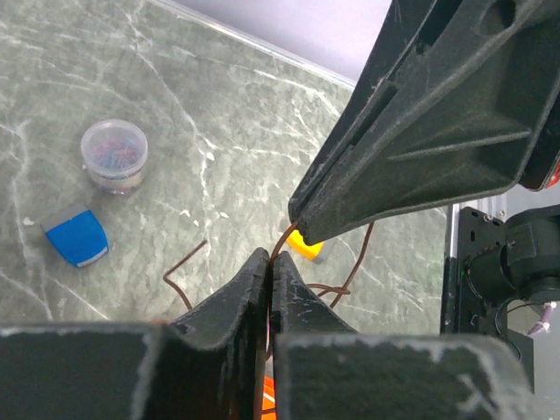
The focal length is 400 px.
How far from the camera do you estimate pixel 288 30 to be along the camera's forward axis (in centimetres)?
58.9

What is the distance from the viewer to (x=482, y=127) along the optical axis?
12.6 cm

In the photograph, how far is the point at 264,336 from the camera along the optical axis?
0.105m

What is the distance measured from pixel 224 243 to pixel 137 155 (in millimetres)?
126

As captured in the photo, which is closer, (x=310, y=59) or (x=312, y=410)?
(x=312, y=410)

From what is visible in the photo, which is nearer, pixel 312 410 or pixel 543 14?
pixel 312 410

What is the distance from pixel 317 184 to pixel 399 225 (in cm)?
40.0

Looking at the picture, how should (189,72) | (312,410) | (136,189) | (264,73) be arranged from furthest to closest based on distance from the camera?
1. (264,73)
2. (189,72)
3. (136,189)
4. (312,410)

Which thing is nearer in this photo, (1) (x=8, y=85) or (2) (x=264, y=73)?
(1) (x=8, y=85)

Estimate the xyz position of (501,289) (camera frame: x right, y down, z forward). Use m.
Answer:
(0.252, 0.090, 0.439)

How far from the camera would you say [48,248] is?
373 mm

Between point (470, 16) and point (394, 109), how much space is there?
0.097 ft

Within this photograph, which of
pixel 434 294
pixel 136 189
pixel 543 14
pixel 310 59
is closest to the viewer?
pixel 543 14

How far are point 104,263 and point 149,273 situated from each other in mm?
42

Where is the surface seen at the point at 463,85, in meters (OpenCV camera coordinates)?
(0.055, -0.037, 0.116)

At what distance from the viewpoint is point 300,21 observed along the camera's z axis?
22.48 inches

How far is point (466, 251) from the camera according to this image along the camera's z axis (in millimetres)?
503

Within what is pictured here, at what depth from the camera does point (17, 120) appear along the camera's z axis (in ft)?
1.369

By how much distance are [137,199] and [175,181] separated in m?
0.044

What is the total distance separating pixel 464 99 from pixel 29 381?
0.127 metres

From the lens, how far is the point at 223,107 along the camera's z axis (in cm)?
49.9

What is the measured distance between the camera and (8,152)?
0.401 meters

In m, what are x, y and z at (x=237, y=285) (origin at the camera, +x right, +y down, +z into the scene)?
(-0.011, 0.020, 0.105)
